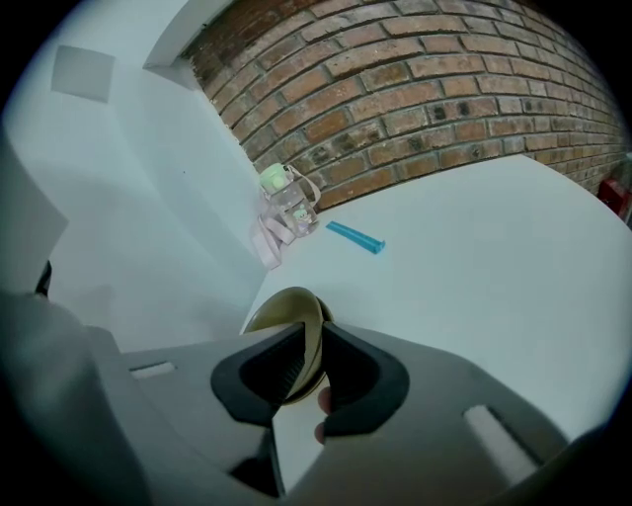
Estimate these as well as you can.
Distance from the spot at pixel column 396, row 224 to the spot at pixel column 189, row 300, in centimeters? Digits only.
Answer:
38.9
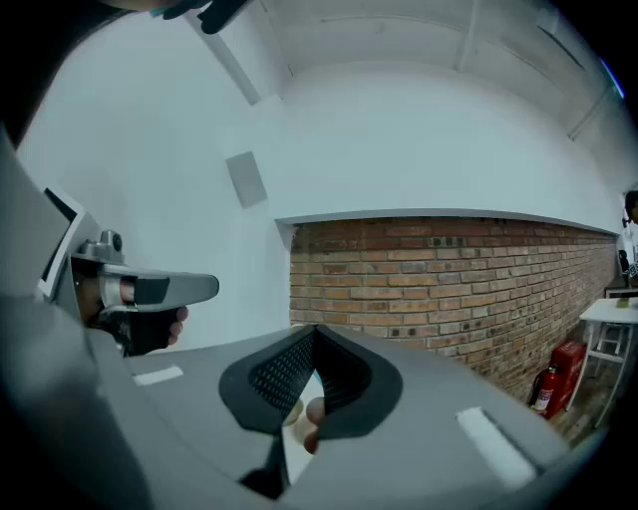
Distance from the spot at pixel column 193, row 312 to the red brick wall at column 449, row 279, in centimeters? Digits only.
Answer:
104.0
